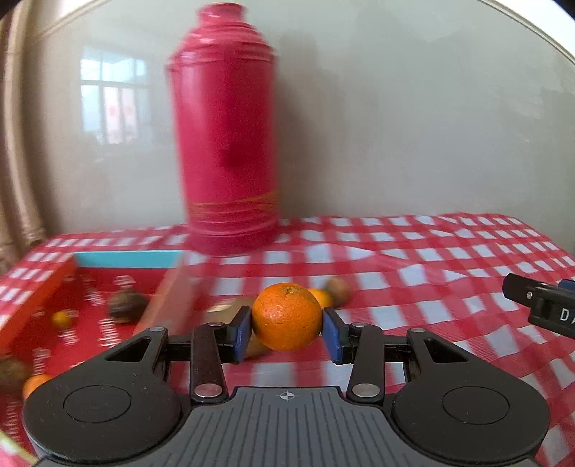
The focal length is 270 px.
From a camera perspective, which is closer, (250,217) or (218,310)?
(218,310)

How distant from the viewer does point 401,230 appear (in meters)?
0.42

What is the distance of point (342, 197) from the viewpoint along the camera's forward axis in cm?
48.7

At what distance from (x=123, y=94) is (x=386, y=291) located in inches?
22.07

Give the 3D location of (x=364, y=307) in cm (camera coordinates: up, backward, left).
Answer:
(-6.1, -26.3, -8.0)

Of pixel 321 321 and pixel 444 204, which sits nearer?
pixel 321 321

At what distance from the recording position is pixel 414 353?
77 mm

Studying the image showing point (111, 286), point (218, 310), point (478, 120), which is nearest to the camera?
point (218, 310)

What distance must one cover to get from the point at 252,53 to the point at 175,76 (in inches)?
4.19

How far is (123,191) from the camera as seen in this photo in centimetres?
47.3

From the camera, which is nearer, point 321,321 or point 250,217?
point 321,321

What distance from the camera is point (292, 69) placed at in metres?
0.39

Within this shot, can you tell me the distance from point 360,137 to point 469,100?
0.873 ft

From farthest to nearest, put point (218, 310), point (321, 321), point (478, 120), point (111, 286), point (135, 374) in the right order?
point (478, 120) → point (111, 286) → point (218, 310) → point (321, 321) → point (135, 374)

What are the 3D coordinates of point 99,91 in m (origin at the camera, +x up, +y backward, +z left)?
(0.318, -0.374, 0.381)

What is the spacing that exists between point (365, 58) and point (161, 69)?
369 millimetres

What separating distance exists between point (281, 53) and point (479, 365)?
487 mm

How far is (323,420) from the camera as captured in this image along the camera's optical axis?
0.166 ft

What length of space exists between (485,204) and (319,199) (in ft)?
1.30

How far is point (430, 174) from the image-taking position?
0.47 metres

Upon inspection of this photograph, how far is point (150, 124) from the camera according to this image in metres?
0.42

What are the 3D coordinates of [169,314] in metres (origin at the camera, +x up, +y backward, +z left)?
(-0.056, -0.208, 0.099)

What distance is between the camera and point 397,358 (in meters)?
0.09
